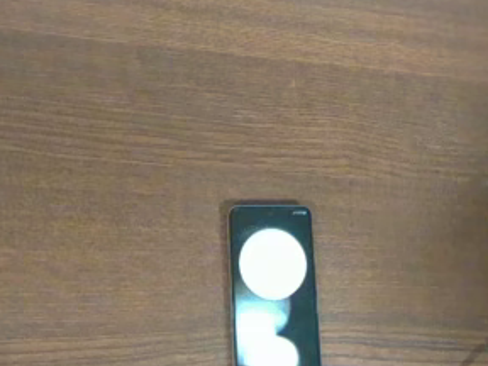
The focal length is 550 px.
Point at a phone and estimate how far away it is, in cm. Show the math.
Position in the image: (271, 260)
Edges: (233, 312), (316, 309)
Size in the image = √((316 - 233)² + (312 - 309)²) = 83 px
Actual size ≈ 6.9 cm
Distance = focal length · actual size / size in the image = 550 · 6.9 / 83 = 45.7 cm
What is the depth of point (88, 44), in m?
0.461
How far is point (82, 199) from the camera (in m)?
0.431
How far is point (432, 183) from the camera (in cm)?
50.7
